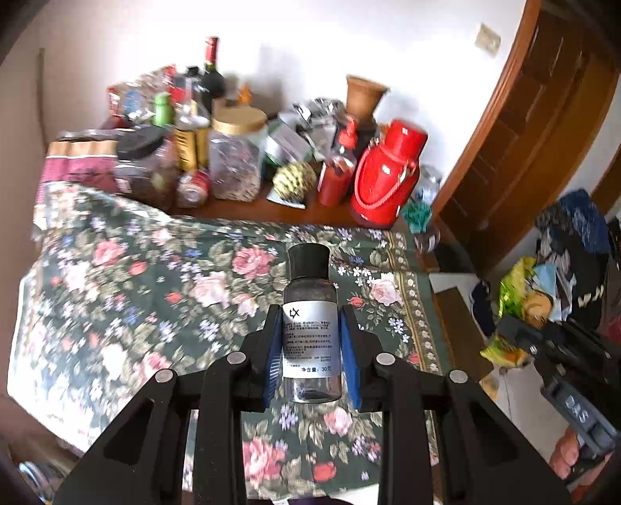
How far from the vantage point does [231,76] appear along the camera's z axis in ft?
1.591

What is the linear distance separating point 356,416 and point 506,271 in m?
1.696

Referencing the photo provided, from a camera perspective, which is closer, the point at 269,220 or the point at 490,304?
the point at 269,220

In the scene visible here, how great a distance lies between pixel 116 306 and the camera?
0.263m

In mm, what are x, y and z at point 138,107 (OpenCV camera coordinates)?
(-468, -392, 447)

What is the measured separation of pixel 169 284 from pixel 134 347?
0.351 ft

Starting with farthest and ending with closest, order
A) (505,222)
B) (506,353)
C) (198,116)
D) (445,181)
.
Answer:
(505,222) → (445,181) → (198,116) → (506,353)

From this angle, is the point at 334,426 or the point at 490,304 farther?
the point at 490,304

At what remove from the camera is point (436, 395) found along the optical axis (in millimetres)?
63

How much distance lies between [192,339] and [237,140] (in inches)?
11.67

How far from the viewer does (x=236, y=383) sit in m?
0.069

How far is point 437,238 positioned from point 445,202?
23.0 cm

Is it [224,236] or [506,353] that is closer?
[506,353]

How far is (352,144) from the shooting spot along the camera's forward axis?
15.06 inches

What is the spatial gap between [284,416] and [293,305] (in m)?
0.209

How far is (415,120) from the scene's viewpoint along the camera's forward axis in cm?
61.6

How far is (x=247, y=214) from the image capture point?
41.9 centimetres

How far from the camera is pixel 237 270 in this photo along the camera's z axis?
34.4 centimetres

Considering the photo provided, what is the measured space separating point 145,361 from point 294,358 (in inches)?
10.12

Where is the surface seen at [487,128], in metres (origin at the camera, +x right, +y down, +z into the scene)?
(0.603, -0.422, 0.589)

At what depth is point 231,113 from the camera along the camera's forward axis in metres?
0.345

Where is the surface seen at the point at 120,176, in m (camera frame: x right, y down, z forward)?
(-0.304, -0.121, 0.288)

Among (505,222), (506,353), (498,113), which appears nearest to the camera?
(506,353)
